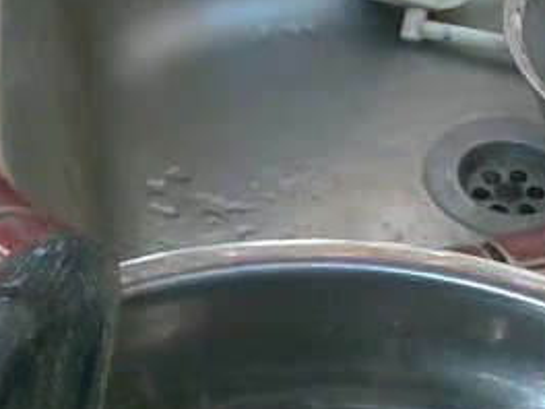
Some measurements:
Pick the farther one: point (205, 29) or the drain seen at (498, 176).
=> Point (205, 29).
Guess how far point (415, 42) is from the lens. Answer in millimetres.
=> 451 mm.
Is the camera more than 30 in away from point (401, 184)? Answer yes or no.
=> No.
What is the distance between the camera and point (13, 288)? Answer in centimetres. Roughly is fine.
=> 8 cm.
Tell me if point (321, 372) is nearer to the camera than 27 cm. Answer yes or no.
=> Yes.
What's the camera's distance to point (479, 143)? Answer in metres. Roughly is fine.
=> 0.40 m.
